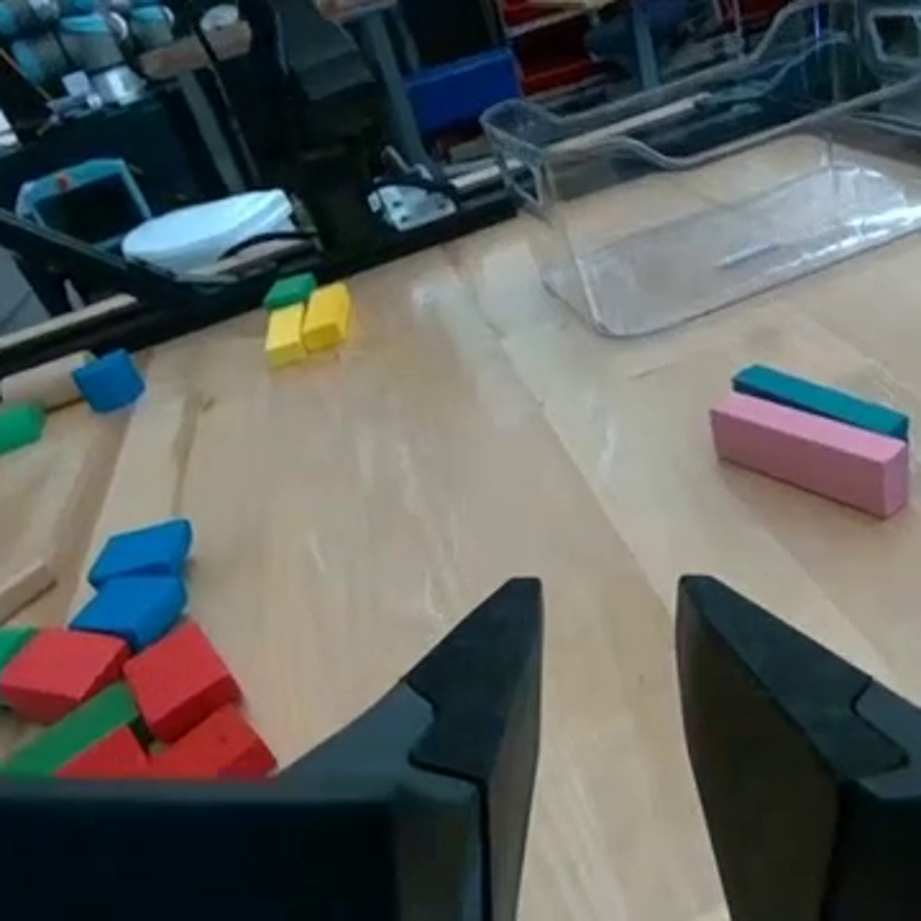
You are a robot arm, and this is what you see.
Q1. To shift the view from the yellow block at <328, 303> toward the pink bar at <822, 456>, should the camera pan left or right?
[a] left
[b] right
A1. [b] right

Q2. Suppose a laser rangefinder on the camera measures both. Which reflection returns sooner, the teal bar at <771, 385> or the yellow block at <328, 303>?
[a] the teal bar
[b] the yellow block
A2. [a] the teal bar

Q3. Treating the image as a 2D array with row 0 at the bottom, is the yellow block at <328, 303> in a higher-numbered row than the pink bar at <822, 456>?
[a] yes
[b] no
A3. [a] yes

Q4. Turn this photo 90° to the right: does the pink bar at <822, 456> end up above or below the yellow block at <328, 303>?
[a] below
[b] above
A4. [a] below

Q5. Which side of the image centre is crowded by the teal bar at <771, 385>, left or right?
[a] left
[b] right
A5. [b] right

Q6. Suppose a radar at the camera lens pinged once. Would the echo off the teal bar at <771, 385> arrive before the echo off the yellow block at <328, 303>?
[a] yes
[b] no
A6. [a] yes

